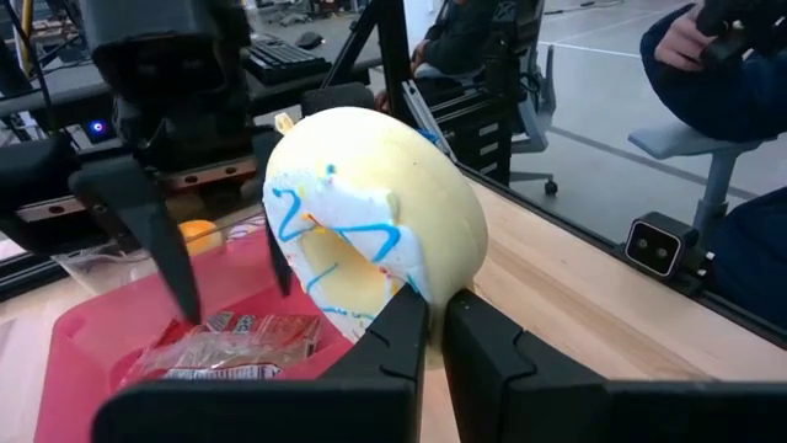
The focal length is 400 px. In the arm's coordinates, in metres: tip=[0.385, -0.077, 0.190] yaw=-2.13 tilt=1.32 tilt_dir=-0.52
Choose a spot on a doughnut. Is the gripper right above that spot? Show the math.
Doughnut: pixel (373, 207)
Going straight down, the gripper lands at: (433, 294)
Offset right in the picture ≈ -0.011 m
Offset up in the picture ≈ -0.002 m
Picture right, in the arm's axes = (cos(yaw), sin(yaw)) = (cos(-2.13), sin(-2.13)) = (-0.531, -0.848)
Picture up, in the arm's axes = (-sin(yaw), cos(yaw)) = (0.848, -0.531)
Move = offset right × picture right + offset up × picture up = -0.011 × (-0.531, -0.848) + (-0.002) × (0.848, -0.531) = (0.004, 0.010) m
New position = tip + move = (0.385, -0.077) + (0.004, 0.010) = (0.389, -0.067) m
Length of the move = √(0.004² + 0.010²) = 0.011 m
Lined up (within 0.02 m)? 0.011 < 0.02, so yes
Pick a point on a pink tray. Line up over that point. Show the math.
Pink tray: pixel (102, 332)
Going straight down, the gripper lands at: (433, 294)
Offset right in the picture ≈ -0.304 m
Offset up in the picture ≈ 0.159 m (measured parallel to the ground, though from here the point appears below the landing spot)
Picture right, in the arm's axes = (cos(yaw), sin(yaw)) = (cos(-2.13), sin(-2.13)) = (-0.531, -0.848)
Picture up, in the arm's axes = (-sin(yaw), cos(yaw)) = (0.848, -0.531)
Move = offset right × picture right + offset up × picture up = -0.304 × (-0.531, -0.848) + 0.159 × (0.848, -0.531) = (0.296, 0.173) m
New position = tip + move = (0.385, -0.077) + (0.296, 0.173) = (0.681, 0.096) m
Length of the move = √(0.296² + 0.173²) = 0.343 m
Lined up before moving (within 0.02 m)? 0.343 ≥ 0.02, so no
